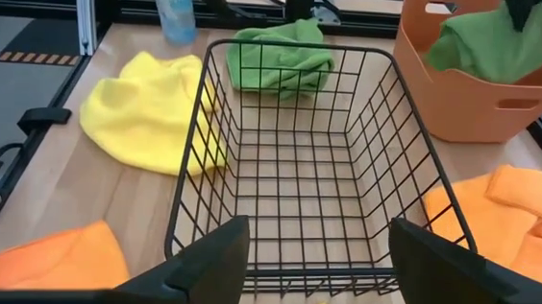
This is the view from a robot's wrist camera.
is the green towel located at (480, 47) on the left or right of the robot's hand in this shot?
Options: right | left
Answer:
right
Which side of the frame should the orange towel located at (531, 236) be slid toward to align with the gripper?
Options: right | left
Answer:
left
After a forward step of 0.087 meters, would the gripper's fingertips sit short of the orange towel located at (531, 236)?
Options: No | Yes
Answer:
Yes
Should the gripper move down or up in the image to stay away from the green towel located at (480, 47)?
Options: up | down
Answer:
down
